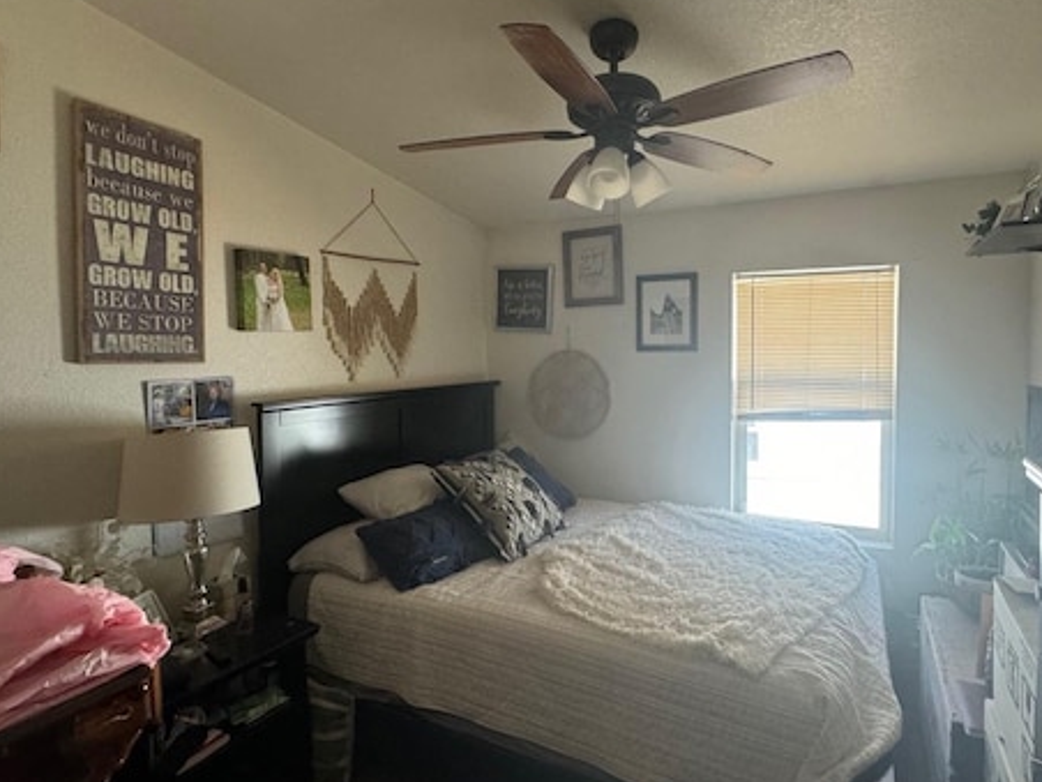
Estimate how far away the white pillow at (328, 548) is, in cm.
229.9
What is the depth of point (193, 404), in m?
2.12
